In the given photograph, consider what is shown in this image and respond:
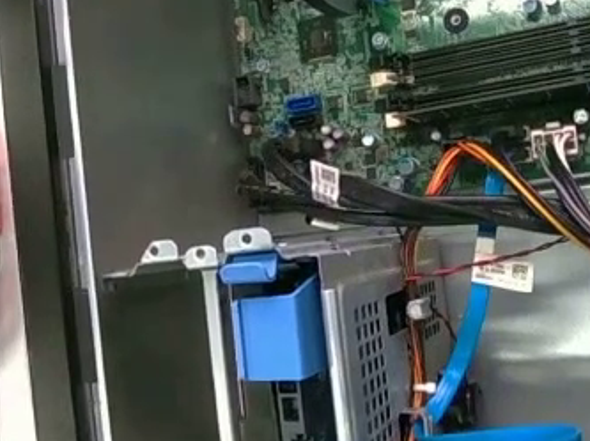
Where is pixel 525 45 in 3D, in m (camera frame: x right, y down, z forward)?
(0.104, -0.079, 0.312)

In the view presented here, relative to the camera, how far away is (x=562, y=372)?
13.07 inches

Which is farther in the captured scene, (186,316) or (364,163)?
(364,163)

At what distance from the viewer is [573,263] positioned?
0.33 meters

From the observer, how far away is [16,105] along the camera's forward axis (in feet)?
0.80

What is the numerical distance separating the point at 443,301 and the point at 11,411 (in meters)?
0.33

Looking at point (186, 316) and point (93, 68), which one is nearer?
point (93, 68)

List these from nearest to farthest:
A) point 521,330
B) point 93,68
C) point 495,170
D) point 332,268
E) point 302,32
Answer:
1. point 332,268
2. point 93,68
3. point 495,170
4. point 521,330
5. point 302,32

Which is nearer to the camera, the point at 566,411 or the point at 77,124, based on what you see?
the point at 77,124

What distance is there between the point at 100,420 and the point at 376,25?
0.743 feet

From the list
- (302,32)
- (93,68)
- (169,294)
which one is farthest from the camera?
(302,32)

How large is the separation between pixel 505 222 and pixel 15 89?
188mm

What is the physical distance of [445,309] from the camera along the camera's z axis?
350mm

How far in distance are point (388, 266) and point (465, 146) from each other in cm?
6.4

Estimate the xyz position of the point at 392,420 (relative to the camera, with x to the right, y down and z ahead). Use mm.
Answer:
(37, 75, 263)

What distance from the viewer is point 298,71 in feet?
1.22

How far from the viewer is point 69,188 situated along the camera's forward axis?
0.24 metres

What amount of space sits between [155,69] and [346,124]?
0.338ft

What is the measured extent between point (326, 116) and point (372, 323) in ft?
0.46

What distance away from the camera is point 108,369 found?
0.802 ft

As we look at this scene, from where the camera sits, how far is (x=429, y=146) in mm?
340

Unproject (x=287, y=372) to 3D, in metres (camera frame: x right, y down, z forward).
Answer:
(-0.002, 0.047, 0.219)

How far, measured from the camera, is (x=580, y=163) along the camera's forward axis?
0.31m
